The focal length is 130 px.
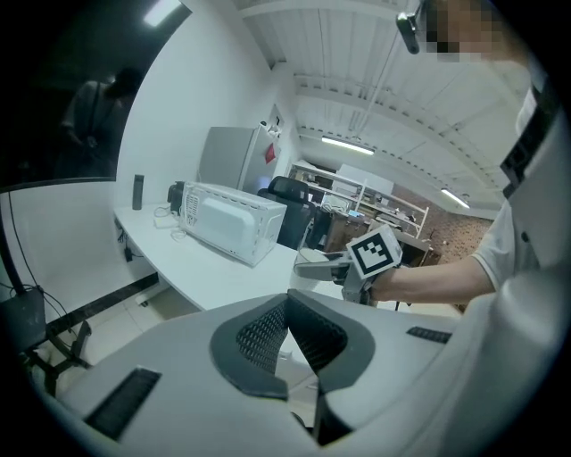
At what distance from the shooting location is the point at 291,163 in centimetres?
329.4

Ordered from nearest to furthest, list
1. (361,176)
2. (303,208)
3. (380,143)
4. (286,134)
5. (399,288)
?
(399,288) → (303,208) → (286,134) → (380,143) → (361,176)

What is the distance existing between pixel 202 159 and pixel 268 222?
1.032 meters

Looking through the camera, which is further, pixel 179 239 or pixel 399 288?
pixel 179 239

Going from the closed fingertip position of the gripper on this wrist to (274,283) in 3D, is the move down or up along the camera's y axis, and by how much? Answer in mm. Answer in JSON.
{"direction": "down", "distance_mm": 154}

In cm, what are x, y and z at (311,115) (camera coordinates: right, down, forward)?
(53.9, -242.0, 237.5)

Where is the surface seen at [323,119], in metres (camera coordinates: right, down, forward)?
(0.789, -2.347, 2.382)

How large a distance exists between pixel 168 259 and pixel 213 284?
0.206 metres

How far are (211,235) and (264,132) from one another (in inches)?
34.44

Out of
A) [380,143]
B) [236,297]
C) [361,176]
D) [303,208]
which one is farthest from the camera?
[361,176]

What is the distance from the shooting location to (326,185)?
4.637 meters

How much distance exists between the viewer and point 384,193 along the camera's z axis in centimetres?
285.7

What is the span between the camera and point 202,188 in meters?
0.508

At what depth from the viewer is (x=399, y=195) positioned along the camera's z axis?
4.091m

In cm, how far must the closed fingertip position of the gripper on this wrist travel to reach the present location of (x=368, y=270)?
13.5

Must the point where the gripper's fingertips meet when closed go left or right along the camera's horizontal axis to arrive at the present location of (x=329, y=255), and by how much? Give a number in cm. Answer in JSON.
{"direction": "right", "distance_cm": 9.4}

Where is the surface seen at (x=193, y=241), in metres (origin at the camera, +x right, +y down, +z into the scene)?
(-0.436, 0.063, 0.554)

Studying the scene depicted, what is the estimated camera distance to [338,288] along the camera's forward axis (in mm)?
569

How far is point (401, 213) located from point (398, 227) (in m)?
0.942

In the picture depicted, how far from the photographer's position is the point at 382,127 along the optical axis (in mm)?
1856

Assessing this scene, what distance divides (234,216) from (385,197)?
12.740ft

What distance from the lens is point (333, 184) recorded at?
457.1 cm

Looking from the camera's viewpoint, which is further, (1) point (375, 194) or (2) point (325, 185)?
(2) point (325, 185)

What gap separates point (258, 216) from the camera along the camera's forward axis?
1.548 ft

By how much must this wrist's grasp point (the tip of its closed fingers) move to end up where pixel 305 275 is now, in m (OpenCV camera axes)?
(0.028, 0.036, 0.134)

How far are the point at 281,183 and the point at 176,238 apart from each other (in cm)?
84.5

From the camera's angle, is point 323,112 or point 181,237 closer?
point 181,237
